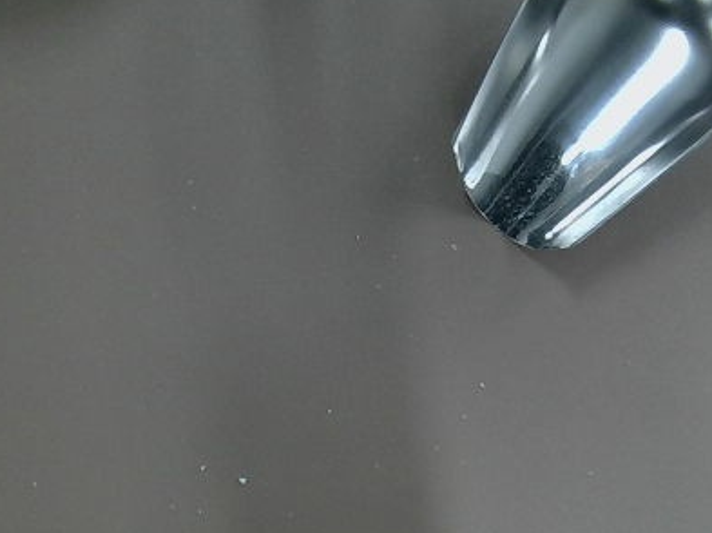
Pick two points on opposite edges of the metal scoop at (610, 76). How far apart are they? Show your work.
Physical size ~ 9.1 cm
Endpoints: (515, 18), (707, 135)
Apparent size = sqrt((707 - 515)**2 + (135 - 18)**2) = 225 px
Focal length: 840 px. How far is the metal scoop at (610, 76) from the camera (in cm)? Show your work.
Depth = focal length * physical size / apparent size = 840 * 9.1 / 225 = 34.0 cm
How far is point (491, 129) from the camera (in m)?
0.353
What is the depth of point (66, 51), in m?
0.393
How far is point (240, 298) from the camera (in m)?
0.384
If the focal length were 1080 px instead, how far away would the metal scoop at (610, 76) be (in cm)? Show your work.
Depth = focal length * physical size / apparent size = 1080 * 9.1 / 225 = 43.7 cm
